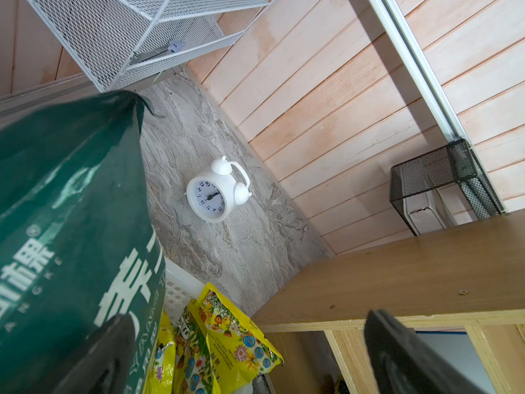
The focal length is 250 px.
To aim the arm at the teal-and-orange fertilizer bag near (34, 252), jog it 6.2 cm left and 3.9 cm up.
The lateral correction needed for the white alarm clock is to the left.
Along where the gripper points, the separation between its tips and the white alarm clock is 29.7 cm.
